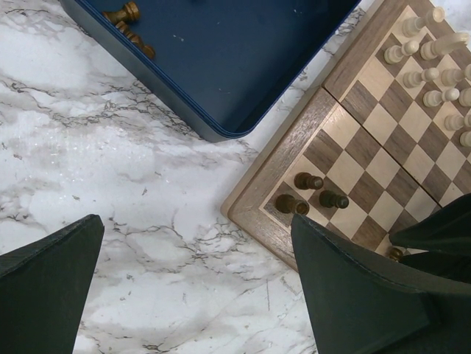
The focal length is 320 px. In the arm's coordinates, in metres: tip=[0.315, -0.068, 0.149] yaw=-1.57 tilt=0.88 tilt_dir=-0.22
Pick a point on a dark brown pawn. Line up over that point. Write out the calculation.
Dark brown pawn: pixel (289, 206)
Going straight down, the gripper lands at: (161, 199)
Offset right in the picture ≈ 0.102 m
Offset up in the picture ≈ -0.005 m
Picture right, in the arm's axes = (cos(yaw), sin(yaw)) = (cos(-1.57), sin(-1.57)) = (0.001, -1.000)
Picture up, in the arm's axes = (-sin(yaw), cos(yaw)) = (1.000, 0.001)
Move = offset right × picture right + offset up × picture up = 0.102 × (0.001, -1.000) + (-0.005) × (1.000, 0.001) = (-0.005, -0.102) m
Goal = tip + move = (0.315, -0.068) + (-0.005, -0.102) = (0.310, -0.170) m
Distance to move = √((-0.005)² + (-0.102)²) = 0.102 m
Lined up already (within 0.02 m)? 0.102 ≥ 0.02, so no
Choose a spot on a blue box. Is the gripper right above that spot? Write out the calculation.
Blue box: pixel (237, 47)
Going straight down, the gripper lands at: (161, 199)
Offset right in the picture ≈ 0.068 m
Offset up in the picture ≈ 0.135 m
Picture right, in the arm's axes = (cos(yaw), sin(yaw)) = (cos(-1.57), sin(-1.57)) = (0.001, -1.000)
Picture up, in the arm's axes = (-sin(yaw), cos(yaw)) = (1.000, 0.001)
Move = offset right × picture right + offset up × picture up = 0.068 × (0.001, -1.000) + 0.135 × (1.000, 0.001) = (0.135, -0.068) m
Goal = tip + move = (0.315, -0.068) + (0.135, -0.068) = (0.450, -0.136) m
Distance to move = √(0.135² + (-0.068)²) = 0.151 m
Lined up (within 0.02 m)? 0.151 ≥ 0.02, so no
